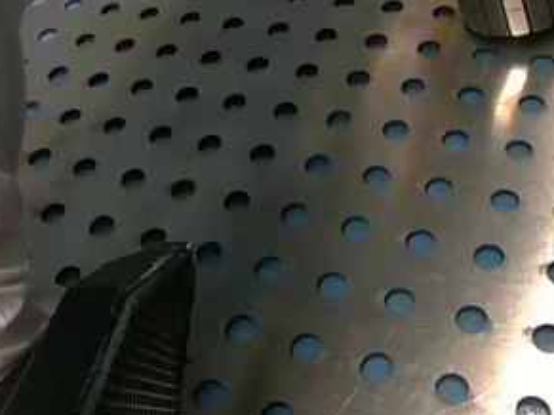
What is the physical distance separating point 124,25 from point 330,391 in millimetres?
152

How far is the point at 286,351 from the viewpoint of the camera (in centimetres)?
16.2

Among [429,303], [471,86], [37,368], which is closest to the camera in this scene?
[37,368]

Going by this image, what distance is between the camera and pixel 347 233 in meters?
0.181

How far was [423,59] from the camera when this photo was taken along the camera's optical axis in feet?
0.692

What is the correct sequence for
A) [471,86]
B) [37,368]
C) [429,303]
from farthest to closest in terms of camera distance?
1. [471,86]
2. [429,303]
3. [37,368]

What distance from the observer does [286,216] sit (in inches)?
7.46

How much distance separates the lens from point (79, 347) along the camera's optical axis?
75mm

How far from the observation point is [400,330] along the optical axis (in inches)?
6.26

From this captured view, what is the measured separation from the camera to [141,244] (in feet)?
0.633

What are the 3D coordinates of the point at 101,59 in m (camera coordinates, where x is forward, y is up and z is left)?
(0.243, 0.048, 0.056)

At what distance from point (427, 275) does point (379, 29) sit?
89 mm

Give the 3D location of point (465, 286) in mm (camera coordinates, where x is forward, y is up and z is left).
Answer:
(162, -17, -41)

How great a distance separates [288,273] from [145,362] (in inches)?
3.69

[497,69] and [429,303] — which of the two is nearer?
[429,303]

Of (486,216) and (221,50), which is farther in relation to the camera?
(221,50)

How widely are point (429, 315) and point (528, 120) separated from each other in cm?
6.2

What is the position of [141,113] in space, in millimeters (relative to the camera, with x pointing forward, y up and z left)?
(222, 28, 39)

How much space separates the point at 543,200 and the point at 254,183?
0.072 metres

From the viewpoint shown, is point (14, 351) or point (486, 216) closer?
point (14, 351)

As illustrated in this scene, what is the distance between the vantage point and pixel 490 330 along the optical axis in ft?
0.506

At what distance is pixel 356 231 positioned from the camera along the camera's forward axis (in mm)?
181

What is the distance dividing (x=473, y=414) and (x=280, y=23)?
0.139m
